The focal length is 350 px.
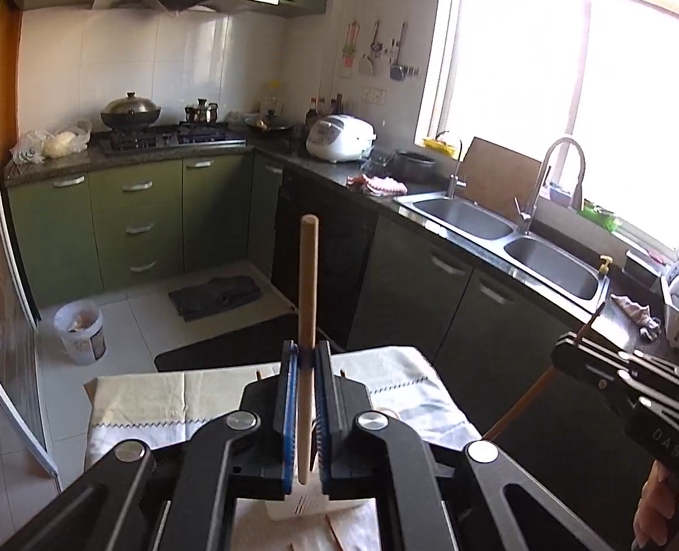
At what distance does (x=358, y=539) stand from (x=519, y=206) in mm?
1232

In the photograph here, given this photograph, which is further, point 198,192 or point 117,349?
point 198,192

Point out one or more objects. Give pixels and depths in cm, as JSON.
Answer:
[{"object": "pale wooden chopstick", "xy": [307, 292], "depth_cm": 14.1}]

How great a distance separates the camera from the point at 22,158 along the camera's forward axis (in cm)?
105.5

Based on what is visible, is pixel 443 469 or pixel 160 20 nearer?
pixel 443 469

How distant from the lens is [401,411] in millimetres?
551

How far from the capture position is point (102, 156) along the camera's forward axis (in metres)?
1.265

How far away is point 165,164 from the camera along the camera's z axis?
1440 millimetres

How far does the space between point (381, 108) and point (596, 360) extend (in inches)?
72.02

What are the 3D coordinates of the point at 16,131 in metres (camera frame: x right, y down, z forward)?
(-1.633, -0.741, 1.118)

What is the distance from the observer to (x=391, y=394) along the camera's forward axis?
58.2 cm

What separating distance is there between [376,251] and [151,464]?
122.9 cm

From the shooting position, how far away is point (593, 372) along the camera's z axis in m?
0.157

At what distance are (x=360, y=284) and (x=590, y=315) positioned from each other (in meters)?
0.847

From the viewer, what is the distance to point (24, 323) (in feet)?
3.505

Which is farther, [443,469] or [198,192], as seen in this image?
[198,192]

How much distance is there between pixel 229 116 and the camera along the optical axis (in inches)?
79.10

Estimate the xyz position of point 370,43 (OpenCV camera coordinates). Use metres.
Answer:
(0.202, -1.268, 1.640)
